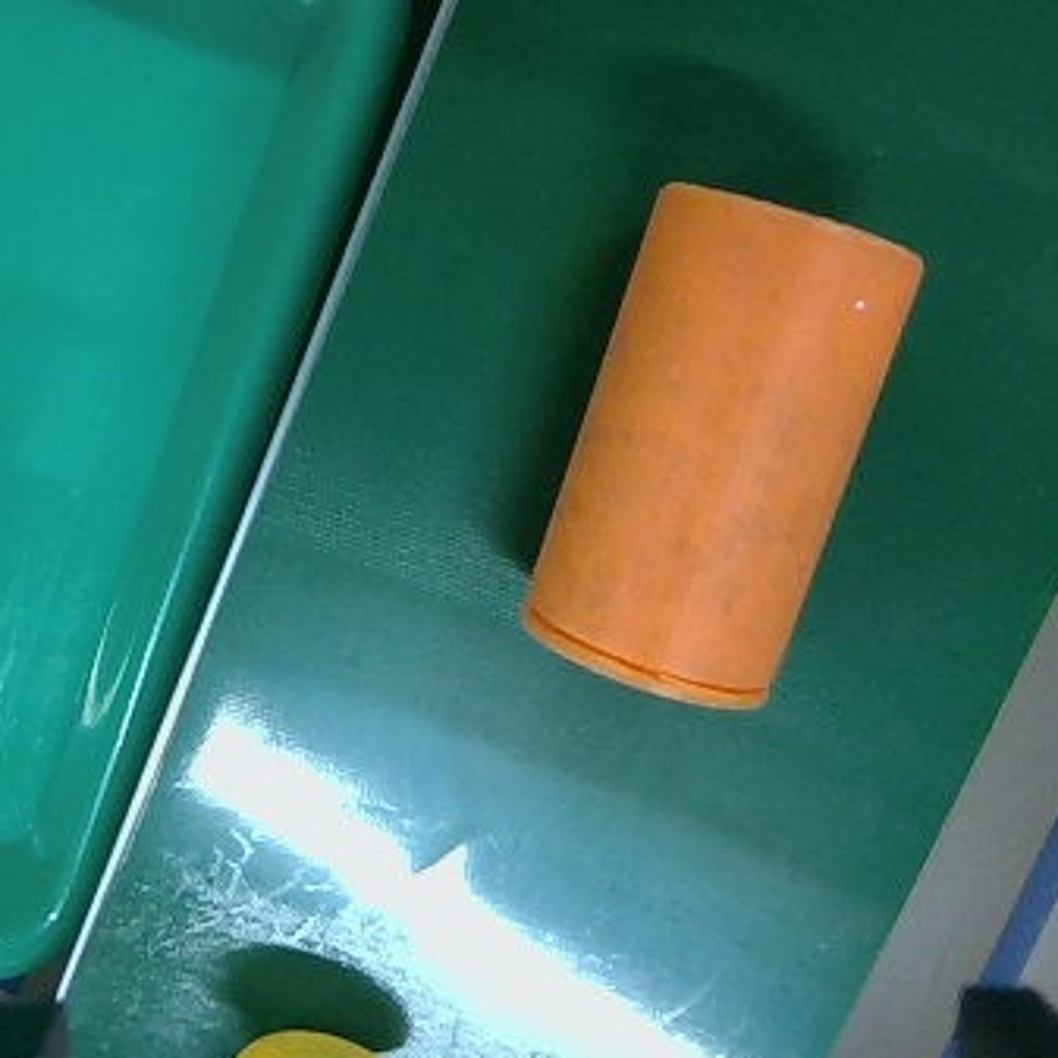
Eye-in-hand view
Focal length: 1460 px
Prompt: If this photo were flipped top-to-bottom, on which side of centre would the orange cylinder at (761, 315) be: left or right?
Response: Right

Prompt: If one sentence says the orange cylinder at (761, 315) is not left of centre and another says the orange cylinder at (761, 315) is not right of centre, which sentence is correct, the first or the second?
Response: The first

